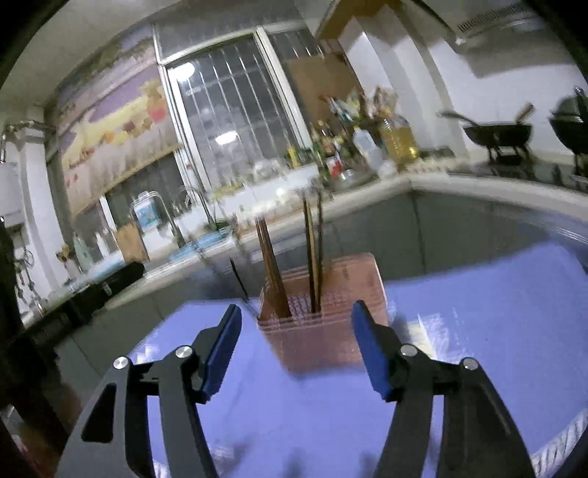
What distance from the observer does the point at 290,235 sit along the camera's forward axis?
2.536 feet

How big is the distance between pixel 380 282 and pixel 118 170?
5.289ft

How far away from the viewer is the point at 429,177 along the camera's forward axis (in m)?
0.719

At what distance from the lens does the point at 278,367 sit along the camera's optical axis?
328 millimetres

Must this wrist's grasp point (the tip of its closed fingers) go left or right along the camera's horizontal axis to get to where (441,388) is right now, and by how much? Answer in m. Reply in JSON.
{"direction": "right", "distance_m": 0.053}

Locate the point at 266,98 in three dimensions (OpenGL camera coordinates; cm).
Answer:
(-20.3, 106.1, -130.5)

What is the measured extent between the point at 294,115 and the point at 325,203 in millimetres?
769

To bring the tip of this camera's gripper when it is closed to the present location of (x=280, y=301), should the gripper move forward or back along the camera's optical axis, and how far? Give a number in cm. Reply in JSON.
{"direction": "forward", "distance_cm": 20.1}

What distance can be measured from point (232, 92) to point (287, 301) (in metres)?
1.554

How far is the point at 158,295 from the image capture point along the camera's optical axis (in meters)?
0.753

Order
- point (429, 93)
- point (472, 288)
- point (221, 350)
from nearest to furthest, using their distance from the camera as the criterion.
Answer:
1. point (221, 350)
2. point (472, 288)
3. point (429, 93)

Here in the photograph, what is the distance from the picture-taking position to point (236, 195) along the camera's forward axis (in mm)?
1214

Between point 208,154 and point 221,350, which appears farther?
point 208,154

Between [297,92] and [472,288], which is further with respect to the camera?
[297,92]

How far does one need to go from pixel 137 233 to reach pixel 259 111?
1.129 m

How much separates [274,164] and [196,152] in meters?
0.526

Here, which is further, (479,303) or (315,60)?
(315,60)

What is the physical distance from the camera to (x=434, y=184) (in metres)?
0.659

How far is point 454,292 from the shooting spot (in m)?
0.331

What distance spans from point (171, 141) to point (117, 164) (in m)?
0.429

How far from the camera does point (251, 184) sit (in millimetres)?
1233

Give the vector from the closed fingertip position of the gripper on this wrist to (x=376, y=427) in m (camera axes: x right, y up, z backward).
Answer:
(0.090, -0.163, -0.057)

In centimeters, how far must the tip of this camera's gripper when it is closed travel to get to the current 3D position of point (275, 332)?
15.8

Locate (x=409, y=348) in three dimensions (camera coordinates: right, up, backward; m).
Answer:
(0.045, -0.038, -0.075)

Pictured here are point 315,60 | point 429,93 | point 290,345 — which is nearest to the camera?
point 290,345

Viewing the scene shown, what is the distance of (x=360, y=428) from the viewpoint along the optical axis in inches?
7.57

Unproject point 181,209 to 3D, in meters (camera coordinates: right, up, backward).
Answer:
(-0.680, 0.247, -1.208)
